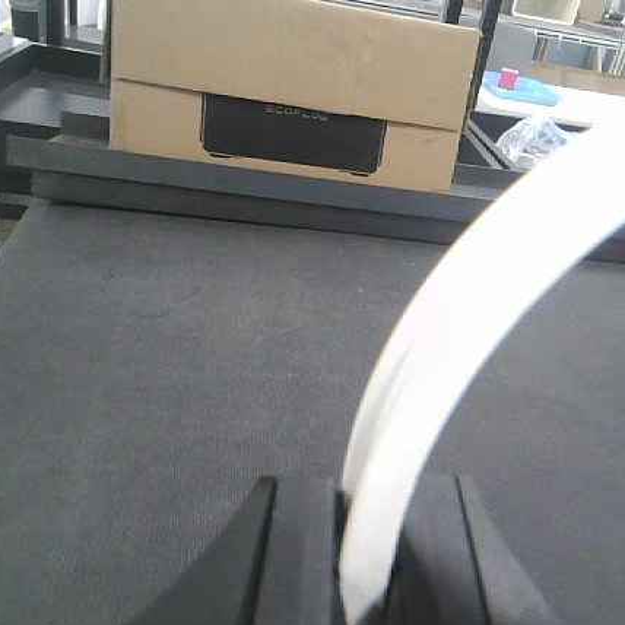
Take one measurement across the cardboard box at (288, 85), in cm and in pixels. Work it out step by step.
Real size ≈ 45.2 cm
Edges: (111, 63), (465, 107)
Size in the image = √((465 - 111)² + (107 - 63)²) = 357 px
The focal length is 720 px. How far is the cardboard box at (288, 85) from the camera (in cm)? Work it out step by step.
Distance from the camera = focal length · real size / size in the image = 720 · 45.2 / 357 = 91.2 cm
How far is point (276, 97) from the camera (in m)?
0.927
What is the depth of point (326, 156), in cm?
97.3
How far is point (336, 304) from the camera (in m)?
0.830
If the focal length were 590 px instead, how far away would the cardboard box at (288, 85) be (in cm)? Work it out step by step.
Distance from the camera = focal length · real size / size in the image = 590 · 45.2 / 357 = 74.7 cm
